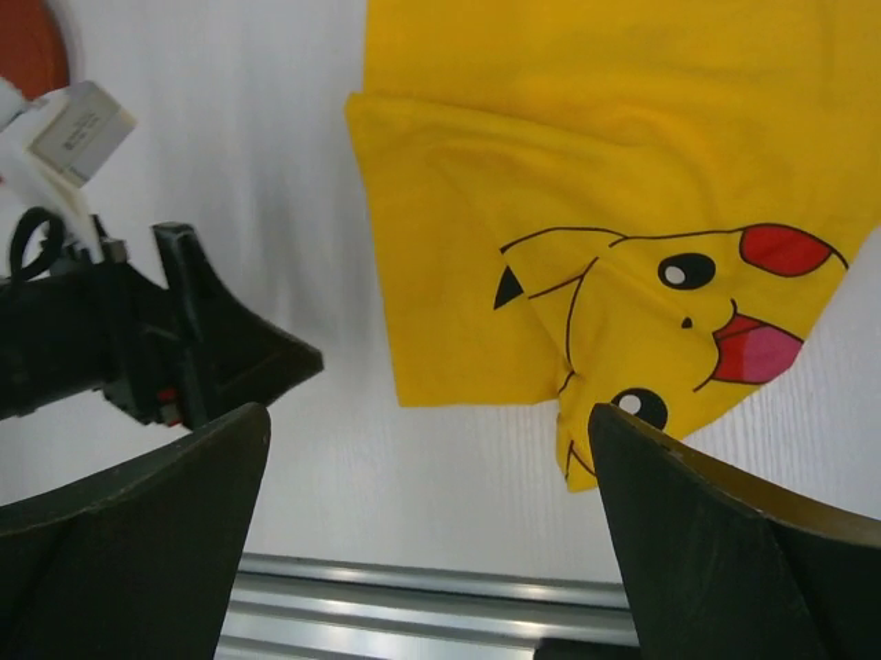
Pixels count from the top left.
### gripper has to go left to reach the cloth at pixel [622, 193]?
no

### Advance the TCP 100 mm along its approach direction: would it remain short of the cloth?
yes

